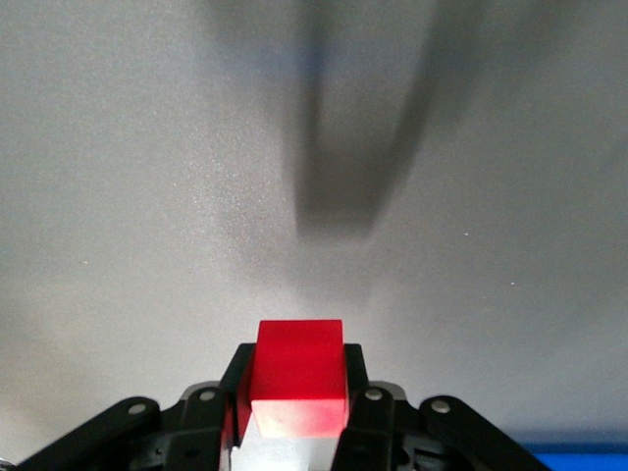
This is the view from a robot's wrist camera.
Query: 0.7in of clearance, enough for the red cube? Return JSON.
Result: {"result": false}
Query: Could you estimate how far the red cube is from the camera, in inches? Roughly is fine. Return JSON.
Result: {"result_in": 5}
